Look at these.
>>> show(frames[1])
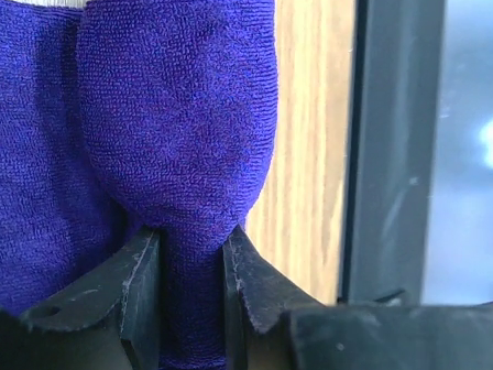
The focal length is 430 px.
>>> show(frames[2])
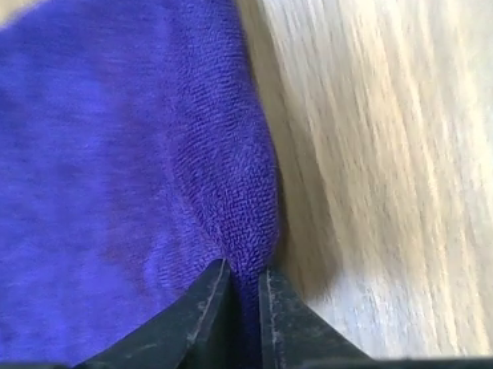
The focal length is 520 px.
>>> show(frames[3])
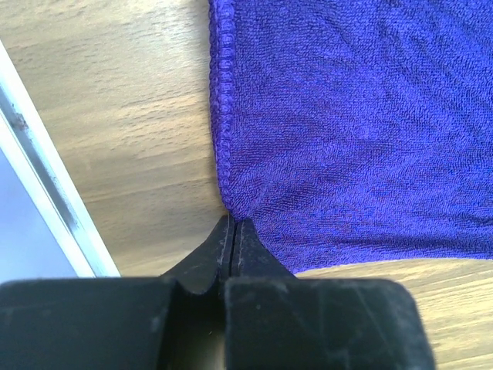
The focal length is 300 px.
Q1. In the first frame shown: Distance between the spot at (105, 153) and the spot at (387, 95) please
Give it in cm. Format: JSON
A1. {"estimate_cm": 24}

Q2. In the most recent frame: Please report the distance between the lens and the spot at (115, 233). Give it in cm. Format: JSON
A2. {"estimate_cm": 15}

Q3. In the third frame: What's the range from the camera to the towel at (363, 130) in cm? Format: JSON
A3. {"estimate_cm": 13}

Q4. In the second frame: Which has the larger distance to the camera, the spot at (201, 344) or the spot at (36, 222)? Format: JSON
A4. {"estimate": "spot at (36, 222)"}

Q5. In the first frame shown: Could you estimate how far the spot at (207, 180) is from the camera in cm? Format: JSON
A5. {"estimate_cm": 11}

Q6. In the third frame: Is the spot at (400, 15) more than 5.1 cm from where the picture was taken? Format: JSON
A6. {"estimate": true}

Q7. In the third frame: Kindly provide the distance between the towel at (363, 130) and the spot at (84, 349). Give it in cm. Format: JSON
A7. {"estimate_cm": 13}

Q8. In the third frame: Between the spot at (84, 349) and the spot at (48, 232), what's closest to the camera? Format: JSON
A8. {"estimate": "spot at (84, 349)"}

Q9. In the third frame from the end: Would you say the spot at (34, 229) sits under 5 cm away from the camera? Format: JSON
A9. {"estimate": false}

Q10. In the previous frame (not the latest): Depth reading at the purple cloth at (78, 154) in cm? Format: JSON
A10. {"estimate_cm": 19}

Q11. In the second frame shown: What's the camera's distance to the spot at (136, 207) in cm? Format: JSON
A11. {"estimate_cm": 19}

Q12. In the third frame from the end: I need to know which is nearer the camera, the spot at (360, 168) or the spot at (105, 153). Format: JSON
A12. {"estimate": "spot at (105, 153)"}

